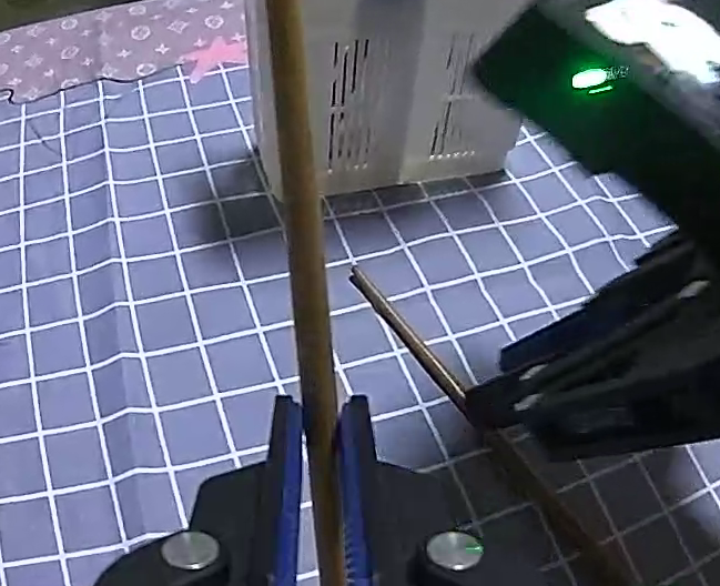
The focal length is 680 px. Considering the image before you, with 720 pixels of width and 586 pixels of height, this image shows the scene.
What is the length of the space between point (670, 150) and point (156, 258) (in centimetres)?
25.0

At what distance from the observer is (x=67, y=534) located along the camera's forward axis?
235 millimetres

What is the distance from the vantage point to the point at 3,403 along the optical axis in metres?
0.265

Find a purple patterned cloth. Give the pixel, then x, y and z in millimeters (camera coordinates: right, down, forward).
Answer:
(80, 44), at (-195, -173, 427)

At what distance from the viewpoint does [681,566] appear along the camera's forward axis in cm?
24.2

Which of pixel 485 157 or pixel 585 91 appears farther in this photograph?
pixel 485 157

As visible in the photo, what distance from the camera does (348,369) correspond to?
0.952 ft

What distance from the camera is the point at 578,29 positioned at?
0.131 m

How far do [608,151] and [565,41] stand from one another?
0.083 ft

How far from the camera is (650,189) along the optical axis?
13.7 cm

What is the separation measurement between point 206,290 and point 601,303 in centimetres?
17.4

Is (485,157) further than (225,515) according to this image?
Yes

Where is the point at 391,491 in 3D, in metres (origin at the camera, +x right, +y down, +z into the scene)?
(0.005, 0.029, 0.096)

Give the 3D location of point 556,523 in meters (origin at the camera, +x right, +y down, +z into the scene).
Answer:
(0.079, 0.092, 0.254)

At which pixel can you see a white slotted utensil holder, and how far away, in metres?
(414,36), 0.280 metres

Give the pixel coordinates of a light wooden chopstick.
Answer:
(296, 144)

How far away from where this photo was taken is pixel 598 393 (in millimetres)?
157

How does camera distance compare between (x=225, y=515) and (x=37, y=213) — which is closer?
(x=225, y=515)

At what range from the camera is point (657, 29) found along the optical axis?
0.476 ft

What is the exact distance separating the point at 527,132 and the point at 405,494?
33.6 cm
